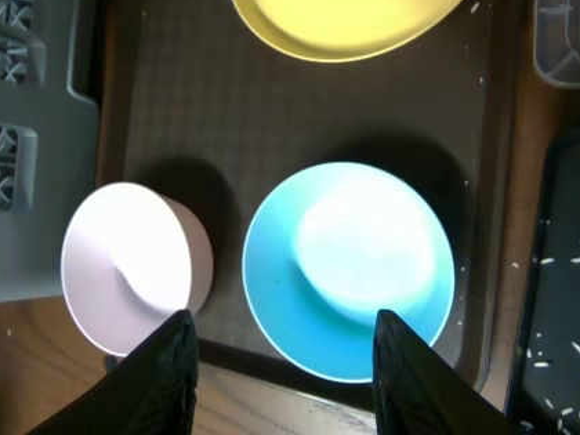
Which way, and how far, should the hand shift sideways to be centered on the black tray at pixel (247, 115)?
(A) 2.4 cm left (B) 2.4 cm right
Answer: A
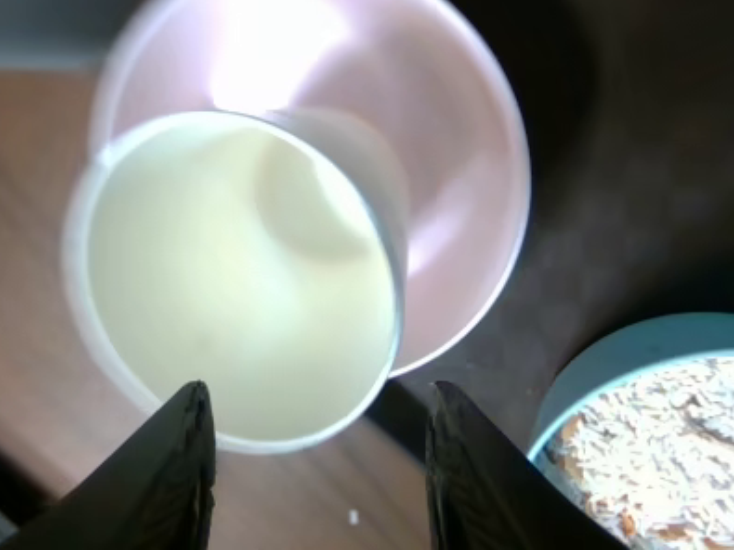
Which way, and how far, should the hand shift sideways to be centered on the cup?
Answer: 1.3 cm left.
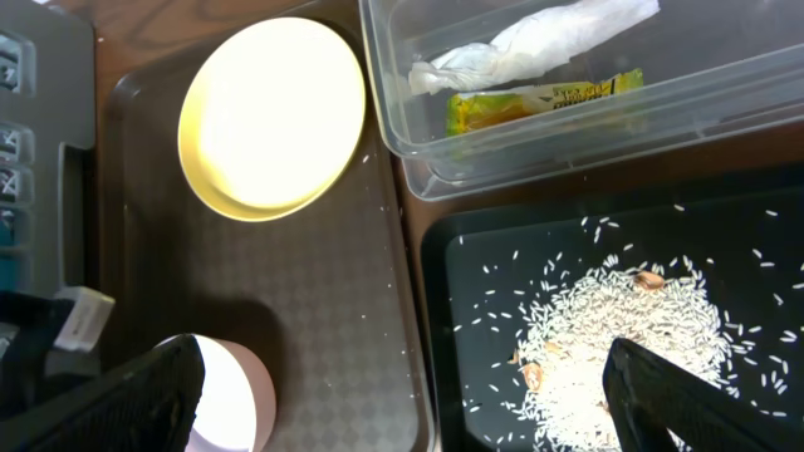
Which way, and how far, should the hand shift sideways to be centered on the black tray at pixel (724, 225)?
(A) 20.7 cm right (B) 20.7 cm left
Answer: A
